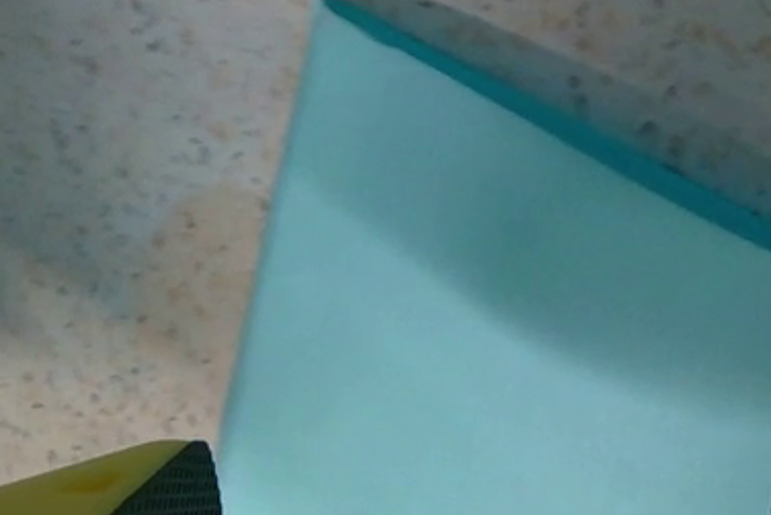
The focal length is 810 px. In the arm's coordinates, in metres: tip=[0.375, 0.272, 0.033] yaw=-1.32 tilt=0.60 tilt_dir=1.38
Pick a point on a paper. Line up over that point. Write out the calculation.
Paper: pixel (523, 401)
Where the gripper would land: (579, 402)
Offset right in the image ≈ -0.009 m
Offset up in the image ≈ -0.003 m
Image right, in the arm's axes = (cos(yaw), sin(yaw)) = (cos(-1.32), sin(-1.32)) = (0.248, -0.969)
Image up, in the arm's axes = (-sin(yaw), cos(yaw)) = (0.969, 0.248)
Move = offset right × image right + offset up × image up = -0.009 × (0.248, -0.969) + (-0.003) × (0.969, 0.248) = (-0.005, 0.008) m
New position = tip + move = (0.375, 0.272) + (-0.005, 0.008) = (0.370, 0.280) m
Length of the move = √((-0.005)² + 0.008²) = 0.009 m
Lined up before the move (within 0.02 m)? 0.009 < 0.02, so yes
